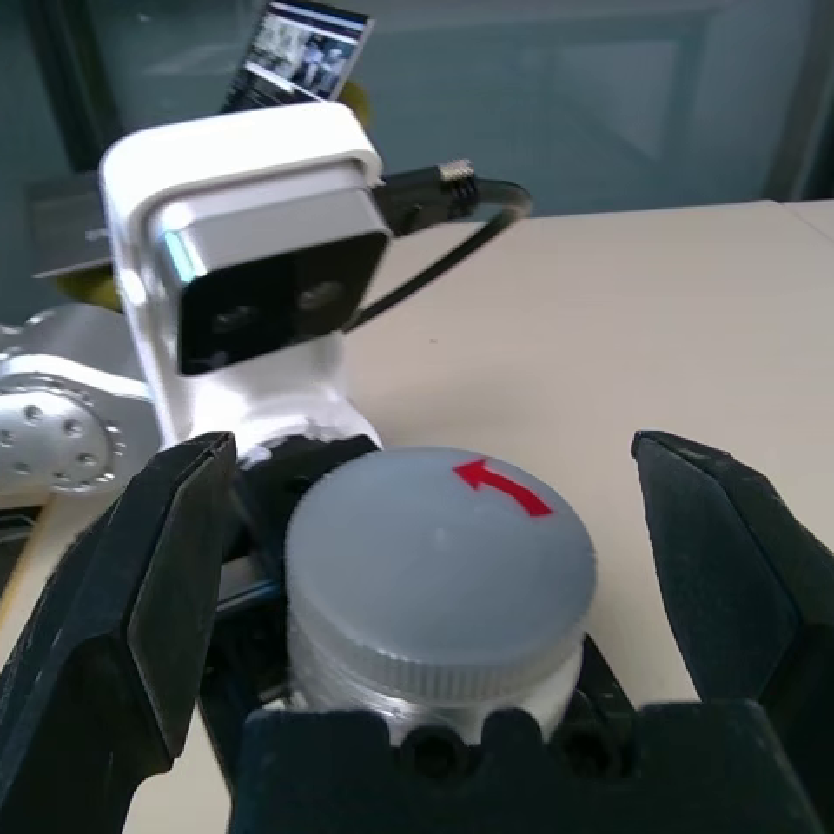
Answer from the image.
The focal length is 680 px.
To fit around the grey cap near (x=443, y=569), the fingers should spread 4.8 cm.
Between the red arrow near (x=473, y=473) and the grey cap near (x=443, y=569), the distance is 2.3 cm.
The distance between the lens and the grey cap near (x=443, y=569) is 10.6 cm.
